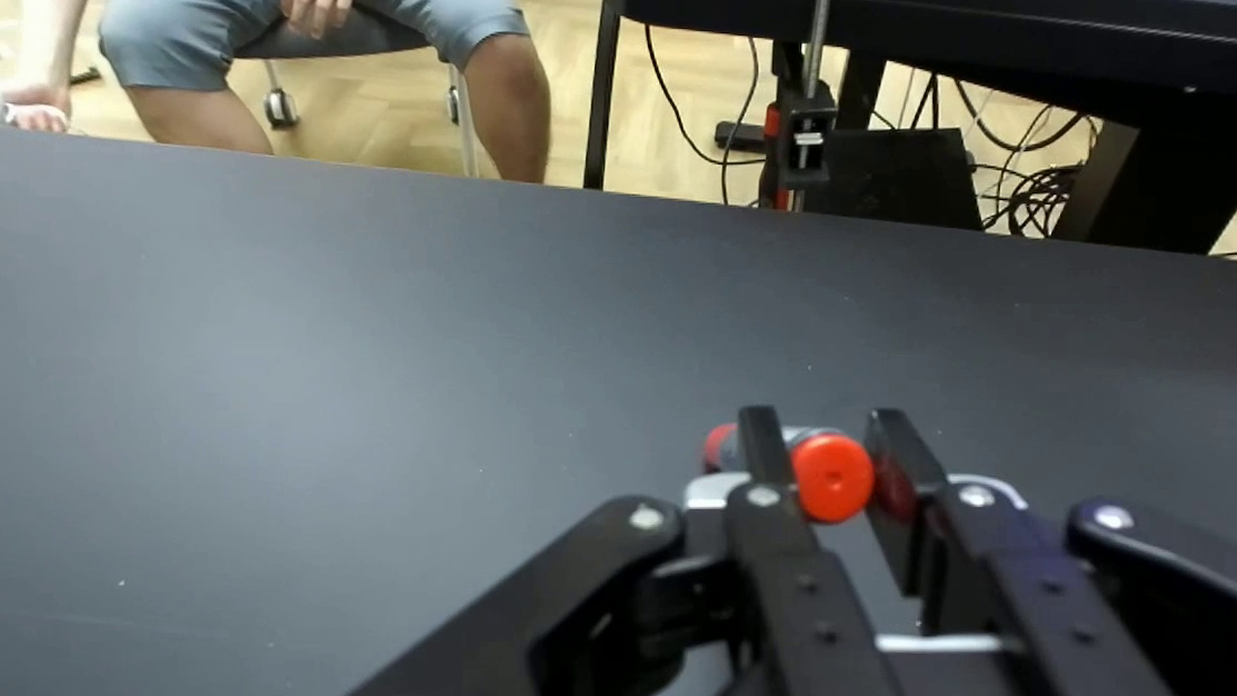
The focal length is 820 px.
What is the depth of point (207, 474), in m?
0.269
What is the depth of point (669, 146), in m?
1.730
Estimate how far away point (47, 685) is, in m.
0.219
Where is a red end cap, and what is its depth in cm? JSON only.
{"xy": [831, 458], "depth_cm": 15.3}
